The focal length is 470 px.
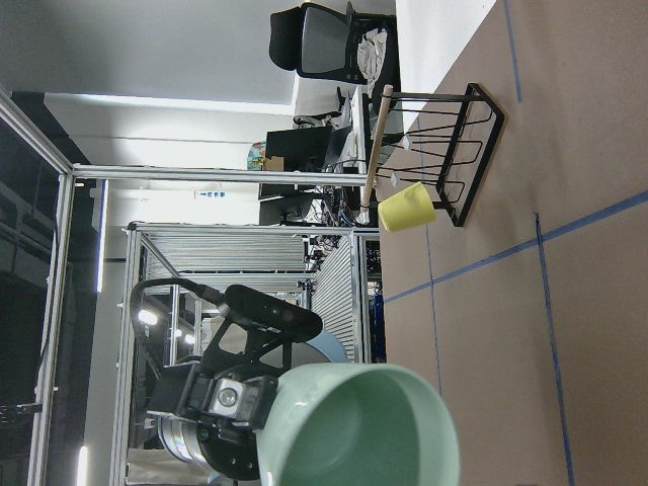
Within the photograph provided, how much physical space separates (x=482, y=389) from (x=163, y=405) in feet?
2.12

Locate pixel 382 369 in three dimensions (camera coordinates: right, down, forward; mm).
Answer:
(26, 59, 218)

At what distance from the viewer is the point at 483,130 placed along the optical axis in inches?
31.11

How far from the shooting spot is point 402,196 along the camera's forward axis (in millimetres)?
805

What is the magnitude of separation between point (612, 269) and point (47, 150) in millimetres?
1239

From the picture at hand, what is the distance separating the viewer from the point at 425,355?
1059mm

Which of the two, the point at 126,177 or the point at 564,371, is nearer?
the point at 564,371

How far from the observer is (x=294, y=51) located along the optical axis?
3258 mm

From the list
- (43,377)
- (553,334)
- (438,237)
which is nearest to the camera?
(553,334)

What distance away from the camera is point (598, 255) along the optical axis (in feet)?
1.72

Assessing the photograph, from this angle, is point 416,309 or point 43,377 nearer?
point 416,309

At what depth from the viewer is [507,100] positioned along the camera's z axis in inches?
28.26

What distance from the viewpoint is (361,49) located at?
125.87 inches

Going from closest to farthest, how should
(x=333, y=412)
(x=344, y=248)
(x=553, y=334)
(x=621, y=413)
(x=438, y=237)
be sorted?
(x=333, y=412) → (x=621, y=413) → (x=553, y=334) → (x=438, y=237) → (x=344, y=248)

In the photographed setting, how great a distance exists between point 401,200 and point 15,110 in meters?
0.88

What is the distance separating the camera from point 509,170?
0.71 meters

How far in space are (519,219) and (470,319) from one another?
23.6 centimetres

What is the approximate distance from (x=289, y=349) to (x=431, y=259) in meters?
0.68

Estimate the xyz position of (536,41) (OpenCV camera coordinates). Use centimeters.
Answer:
(29.0, -27.6, 64.3)

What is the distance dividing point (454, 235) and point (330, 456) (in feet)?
2.30

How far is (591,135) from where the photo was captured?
0.54 meters

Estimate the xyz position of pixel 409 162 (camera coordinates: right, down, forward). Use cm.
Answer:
(21.2, -19.9, 117.9)

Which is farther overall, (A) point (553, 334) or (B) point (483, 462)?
(B) point (483, 462)
